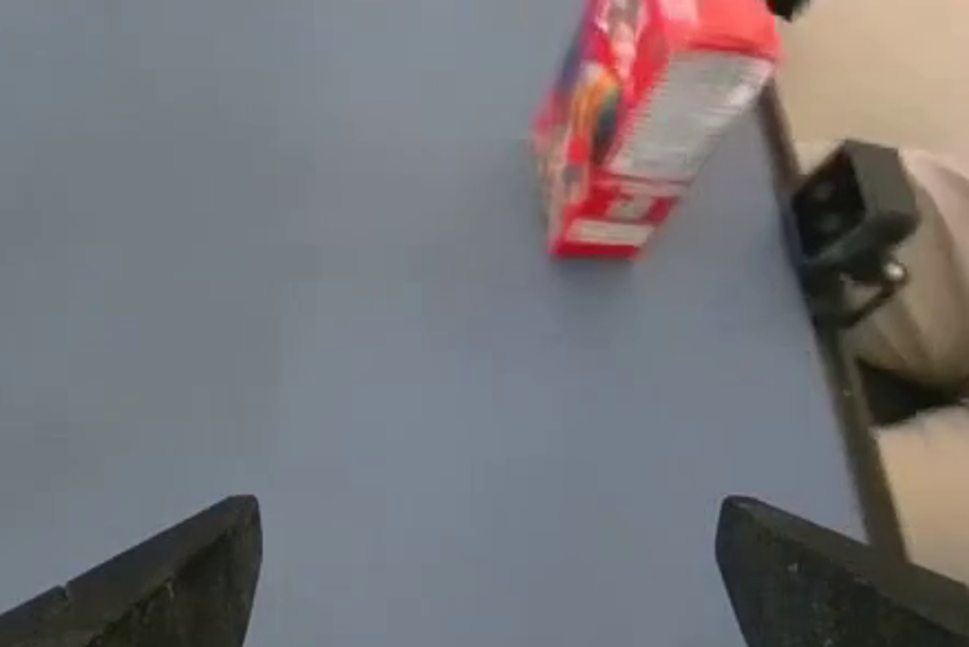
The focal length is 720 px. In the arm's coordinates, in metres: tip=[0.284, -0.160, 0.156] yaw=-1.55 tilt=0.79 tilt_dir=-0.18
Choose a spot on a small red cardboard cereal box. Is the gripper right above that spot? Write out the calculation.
Small red cardboard cereal box: pixel (669, 60)
Where the gripper would land: (372, 638)
Error right in the picture ≈ 0.077 m
Error up in the picture ≈ 0.166 m
Picture right, in the arm's axes = (cos(yaw), sin(yaw)) = (cos(-1.55), sin(-1.55)) = (0.021, -1.000)
Picture up, in the arm's axes = (-sin(yaw), cos(yaw)) = (1.000, 0.021)
Move = error right × picture right + error up × picture up = 0.077 × (0.021, -1.000) + 0.166 × (1.000, 0.021) = (0.168, -0.074) m
New position = tip + move = (0.284, -0.160) + (0.168, -0.074) = (0.452, -0.234) m
Distance to move = √(0.168² + (-0.074)²) = 0.184 m
Lined up (within 0.02 m)? 0.184 ≥ 0.02, so no
